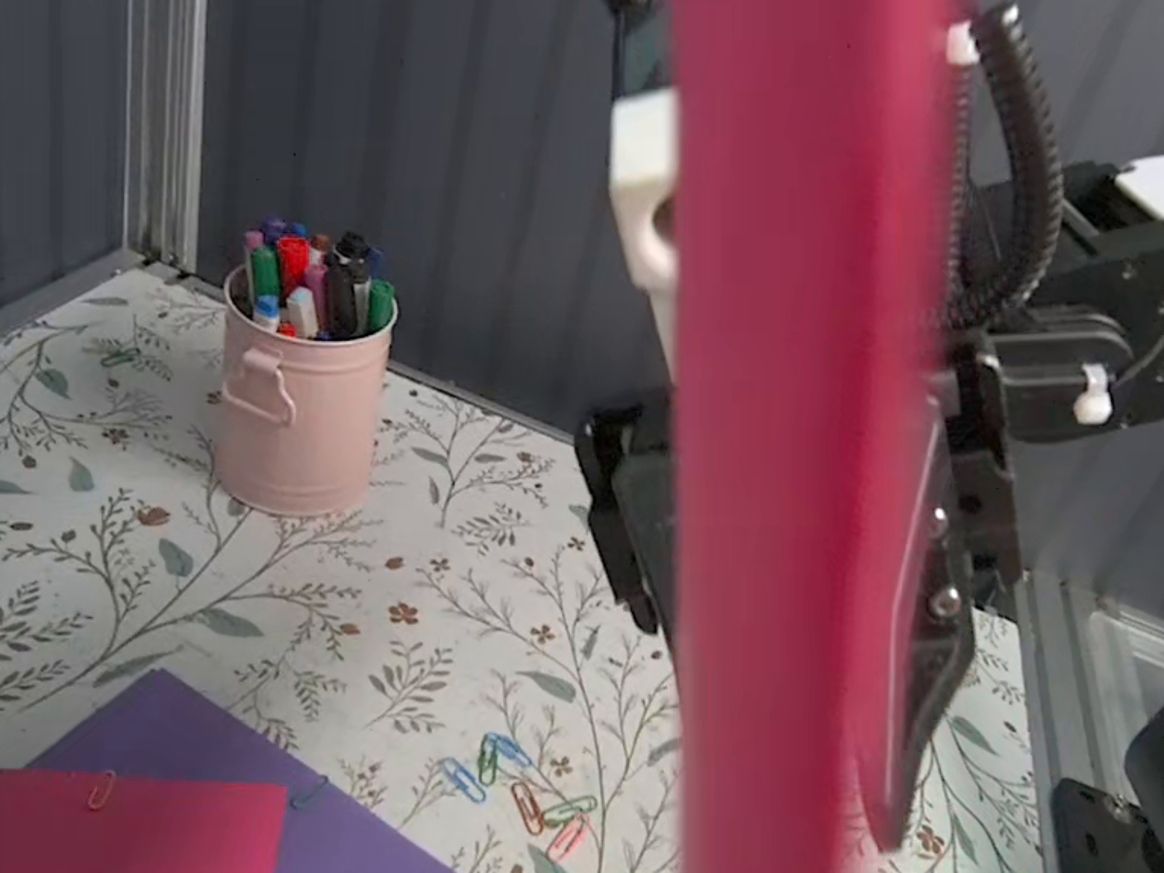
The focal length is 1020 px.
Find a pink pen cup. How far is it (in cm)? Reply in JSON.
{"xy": [294, 388], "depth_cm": 55.9}
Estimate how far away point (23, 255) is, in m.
0.71
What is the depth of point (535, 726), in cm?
53.8
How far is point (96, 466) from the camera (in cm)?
59.1
